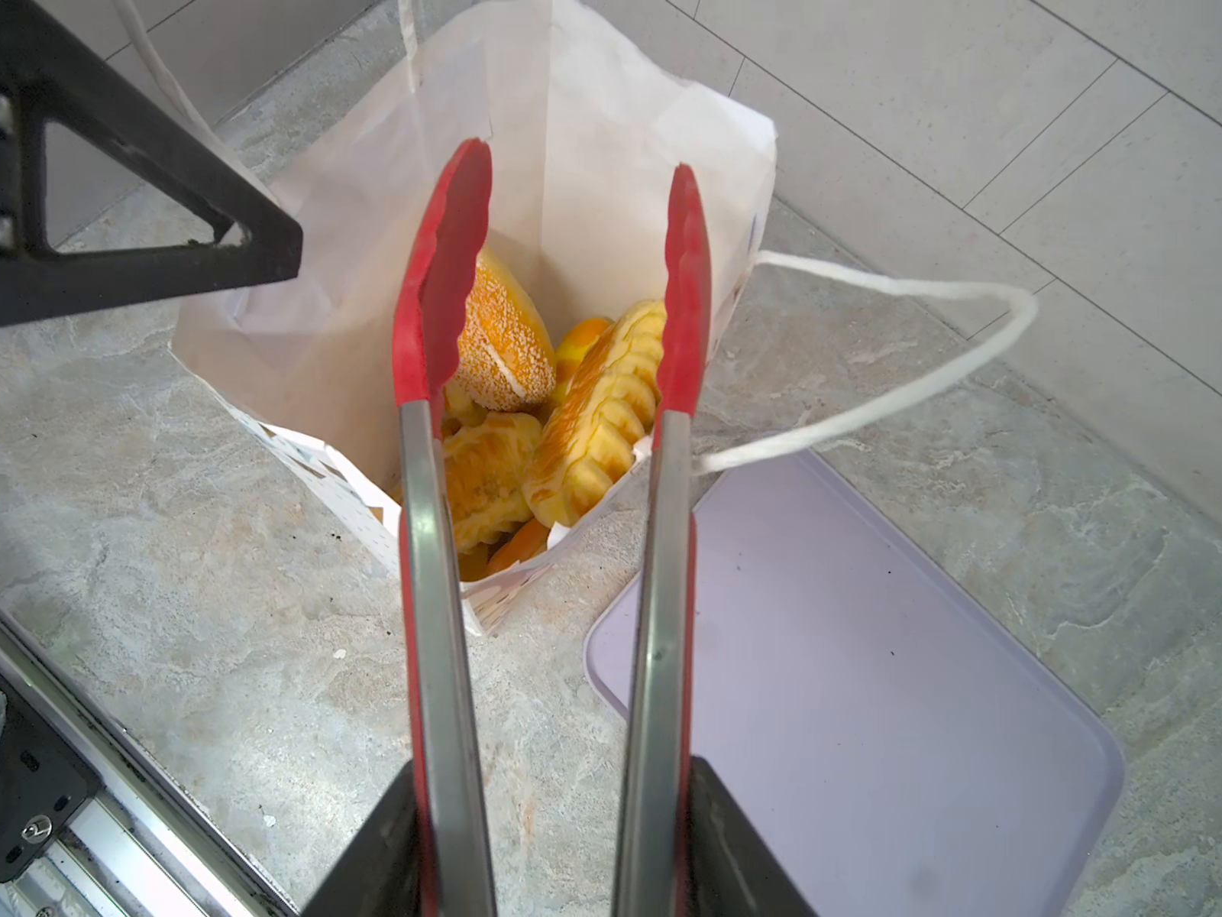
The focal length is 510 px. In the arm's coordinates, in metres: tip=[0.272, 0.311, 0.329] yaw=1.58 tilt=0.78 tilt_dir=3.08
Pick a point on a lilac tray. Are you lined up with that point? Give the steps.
Lilac tray: pixel (879, 675)
Spot straight below the gripper: (518, 703)
Gap right in the image ≈ 0.291 m
Gap up in the image ≈ 0.017 m
Image right, in the arm's axes = (cos(yaw), sin(yaw)) = (cos(1.58), sin(1.58)) = (-0.009, 1.000)
Image up, in the arm's axes = (-sin(yaw), cos(yaw)) = (-1.000, -0.009)
Move = gap right × image right + gap up × image up = 0.291 × (-0.009, 1.000) + 0.017 × (-1.000, -0.009) = (-0.020, 0.291) m
Target = tip + move = (0.272, 0.311) + (-0.020, 0.291) = (0.252, 0.602) m
Length of the move = √((-0.020)² + 0.291²) = 0.292 m
Lined up (within 0.02 m)? 0.292 ≥ 0.02, so no
